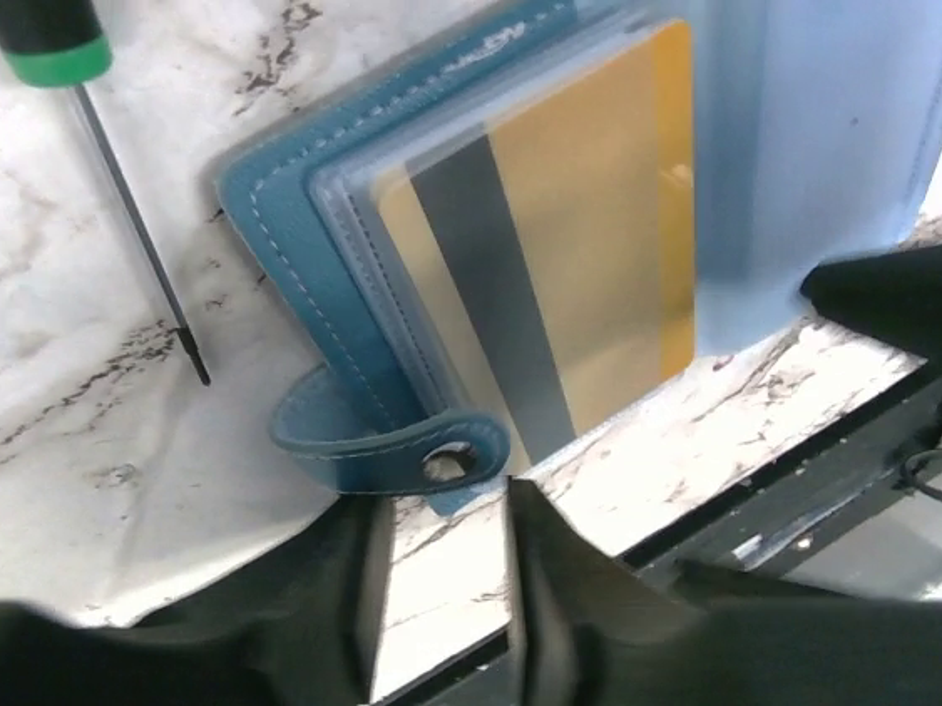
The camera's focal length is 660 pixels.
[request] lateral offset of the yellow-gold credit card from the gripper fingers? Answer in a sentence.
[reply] The horizontal offset in the image from the tool tip to the yellow-gold credit card is 2 centimeters to the right.
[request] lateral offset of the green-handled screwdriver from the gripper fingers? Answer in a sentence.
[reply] The horizontal offset in the image from the tool tip to the green-handled screwdriver is 4 centimeters to the left.
